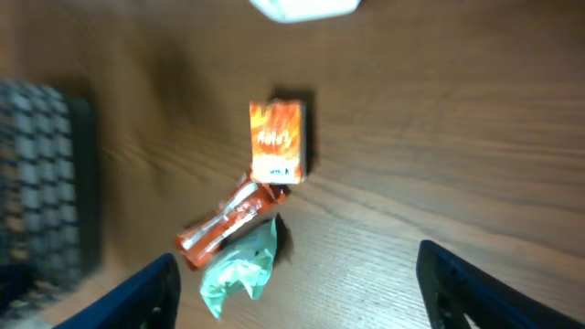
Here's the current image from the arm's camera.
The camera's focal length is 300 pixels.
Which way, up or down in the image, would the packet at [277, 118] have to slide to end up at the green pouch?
Down

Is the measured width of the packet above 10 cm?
No

